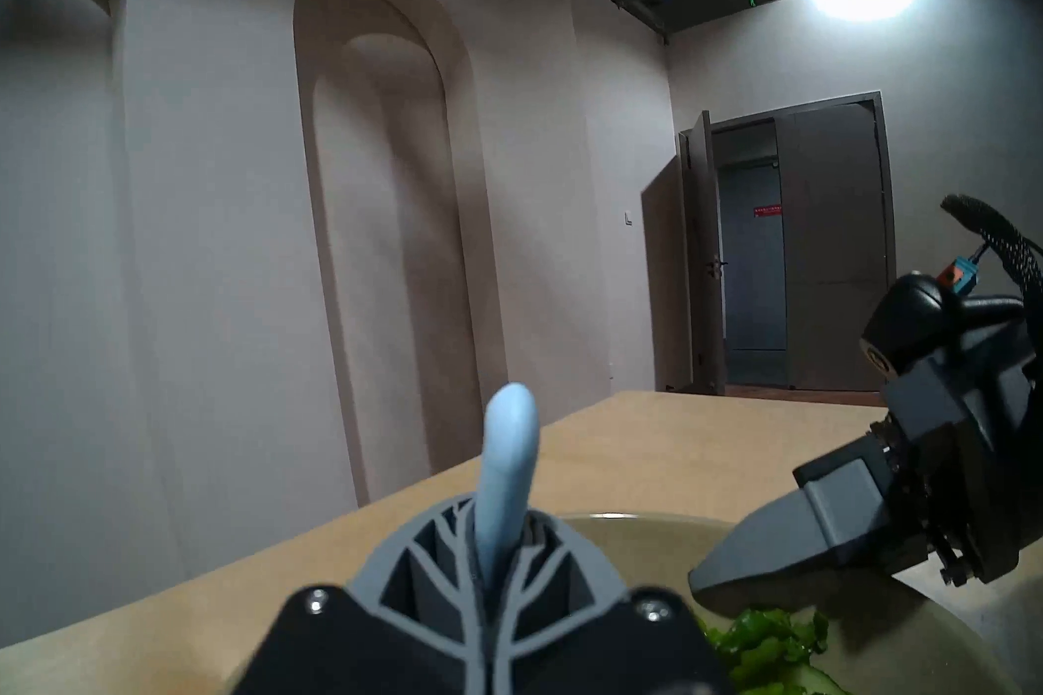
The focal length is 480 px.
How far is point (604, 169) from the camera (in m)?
3.118
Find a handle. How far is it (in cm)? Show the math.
Position in the image: (508, 451)
Edge pixels: (476, 490), (528, 497)
Size in pixels = √((528 − 476)² + (497 − 490)²) = 52 px
Physical size ≈ 1.1 cm
Distance = focal length × physical size ÷ size in pixels = 480 × 1.1 ÷ 52 = 10.2 cm
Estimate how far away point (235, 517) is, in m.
1.257
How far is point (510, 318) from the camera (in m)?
2.066
